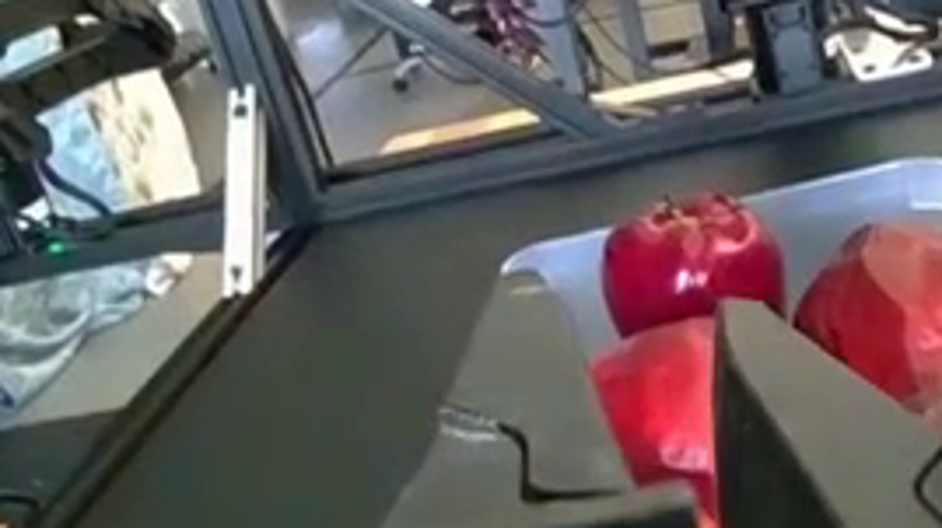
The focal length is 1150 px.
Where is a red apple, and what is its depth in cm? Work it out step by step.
Position in the image: (691, 257)
Opposite edges: (605, 273), (778, 249)
Apparent span = √((778 - 605)² + (273 - 249)²) = 175 px
Real span ≈ 6.7 cm
Depth = focal length × real span / apparent span = 1150 × 6.7 / 175 = 44.0 cm
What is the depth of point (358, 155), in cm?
88.3
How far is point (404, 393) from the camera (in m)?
0.54
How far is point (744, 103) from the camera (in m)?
0.78
